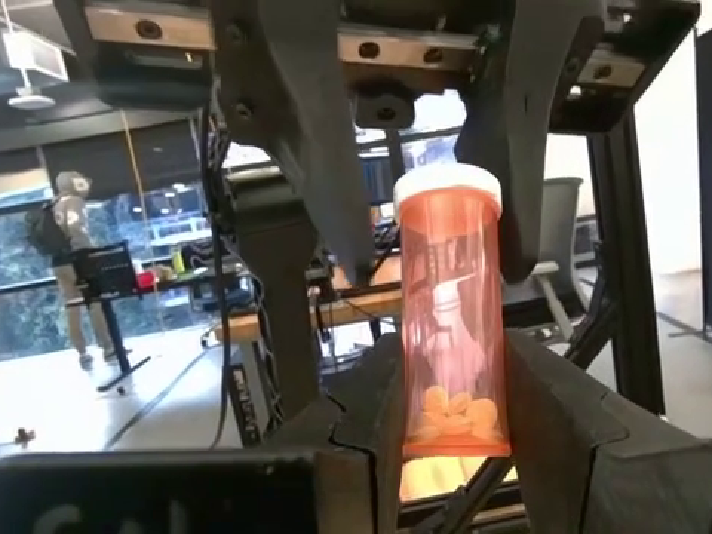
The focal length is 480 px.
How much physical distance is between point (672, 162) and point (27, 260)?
5234 mm

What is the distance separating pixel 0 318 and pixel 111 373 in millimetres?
1113

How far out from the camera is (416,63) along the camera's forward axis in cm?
15.2

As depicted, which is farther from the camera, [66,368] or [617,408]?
[66,368]

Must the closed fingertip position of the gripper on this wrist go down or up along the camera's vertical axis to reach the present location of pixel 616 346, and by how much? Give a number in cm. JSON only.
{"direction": "down", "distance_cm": 5.9}

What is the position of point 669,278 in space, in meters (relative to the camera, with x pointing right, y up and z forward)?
(2.566, -0.091, 3.678)

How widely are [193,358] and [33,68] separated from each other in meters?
2.59

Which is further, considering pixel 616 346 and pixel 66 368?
pixel 66 368

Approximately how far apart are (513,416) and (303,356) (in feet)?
1.24

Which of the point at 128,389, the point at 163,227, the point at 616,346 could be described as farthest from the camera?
the point at 163,227

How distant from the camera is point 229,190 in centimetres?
38.0

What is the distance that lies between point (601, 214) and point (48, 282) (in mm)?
4869

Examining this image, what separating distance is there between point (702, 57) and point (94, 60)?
3.00m

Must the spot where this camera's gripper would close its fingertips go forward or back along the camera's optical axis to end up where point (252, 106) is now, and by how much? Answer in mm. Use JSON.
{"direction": "forward", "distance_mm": 34}

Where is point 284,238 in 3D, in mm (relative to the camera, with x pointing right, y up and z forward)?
(-59, 24, 409)

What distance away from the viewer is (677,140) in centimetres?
316.5

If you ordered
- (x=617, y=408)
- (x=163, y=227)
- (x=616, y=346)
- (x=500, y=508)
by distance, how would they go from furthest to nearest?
(x=163, y=227) → (x=500, y=508) → (x=616, y=346) → (x=617, y=408)

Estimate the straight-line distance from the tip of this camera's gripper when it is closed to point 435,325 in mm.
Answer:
14

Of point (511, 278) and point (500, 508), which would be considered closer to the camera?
point (511, 278)

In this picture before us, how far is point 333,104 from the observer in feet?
0.38

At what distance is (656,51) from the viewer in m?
0.15

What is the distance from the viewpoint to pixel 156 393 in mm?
3541

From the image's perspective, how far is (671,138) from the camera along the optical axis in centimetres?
320.1

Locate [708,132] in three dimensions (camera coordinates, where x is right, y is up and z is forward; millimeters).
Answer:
(1827, 699, 2311)

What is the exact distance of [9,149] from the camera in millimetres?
4270

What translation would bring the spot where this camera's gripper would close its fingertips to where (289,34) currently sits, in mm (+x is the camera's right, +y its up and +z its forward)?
(-37, 75, 9)

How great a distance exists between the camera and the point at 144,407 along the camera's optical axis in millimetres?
3336
